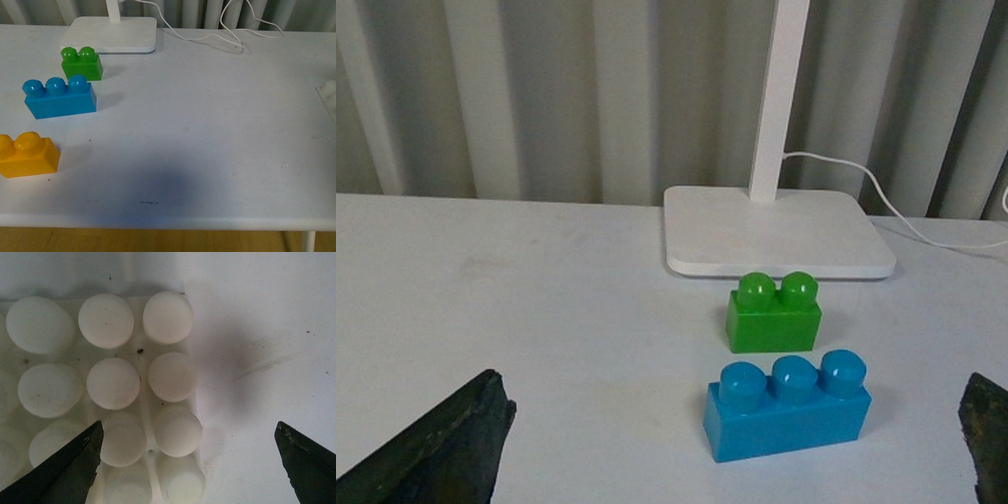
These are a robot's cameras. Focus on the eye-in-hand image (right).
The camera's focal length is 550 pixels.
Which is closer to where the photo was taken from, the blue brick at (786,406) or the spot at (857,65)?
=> The blue brick at (786,406).
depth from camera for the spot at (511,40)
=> 60.4 cm.
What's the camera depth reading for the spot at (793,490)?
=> 30.7 cm.
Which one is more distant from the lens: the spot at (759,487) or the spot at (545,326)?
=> The spot at (545,326).
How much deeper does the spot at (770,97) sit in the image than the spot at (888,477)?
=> 23.7 cm.
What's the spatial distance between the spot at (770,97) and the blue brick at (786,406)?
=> 34.6 cm.
